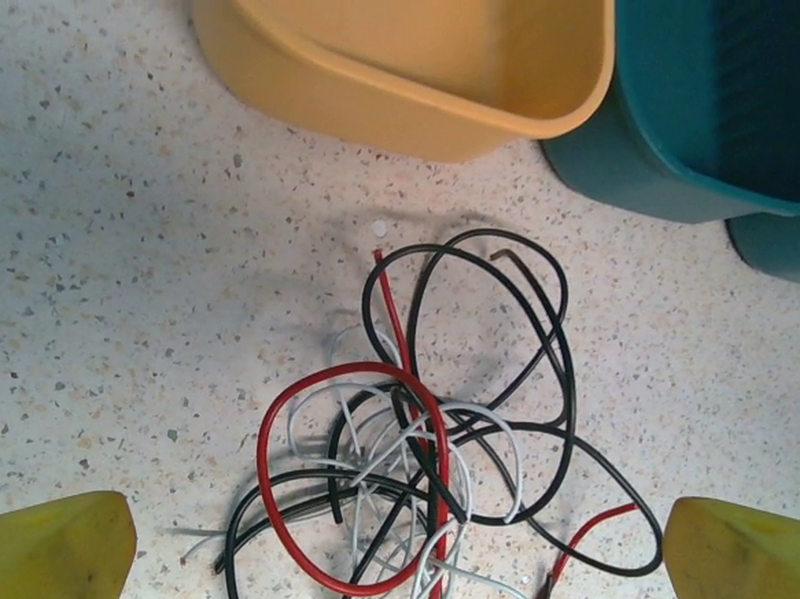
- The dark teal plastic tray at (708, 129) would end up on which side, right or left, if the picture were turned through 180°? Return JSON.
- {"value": "left"}
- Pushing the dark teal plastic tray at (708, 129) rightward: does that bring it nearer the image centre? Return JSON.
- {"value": "no"}
